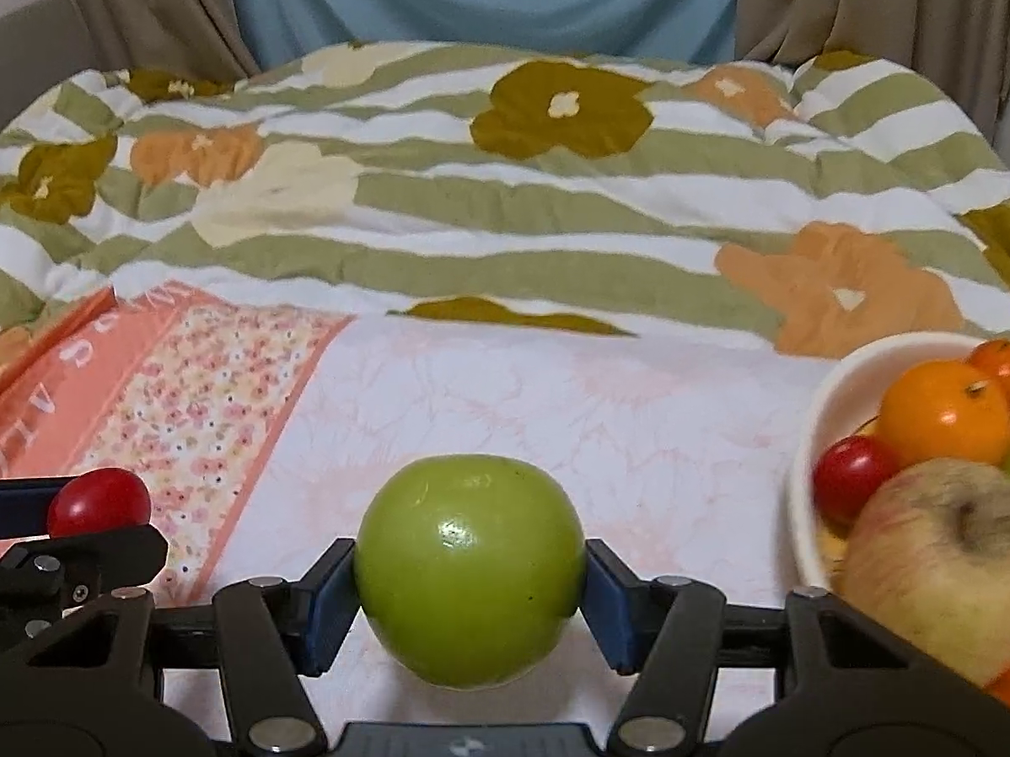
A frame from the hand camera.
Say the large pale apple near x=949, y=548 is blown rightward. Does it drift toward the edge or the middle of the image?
The edge.
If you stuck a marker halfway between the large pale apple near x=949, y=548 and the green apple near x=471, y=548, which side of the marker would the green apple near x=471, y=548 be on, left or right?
Left.
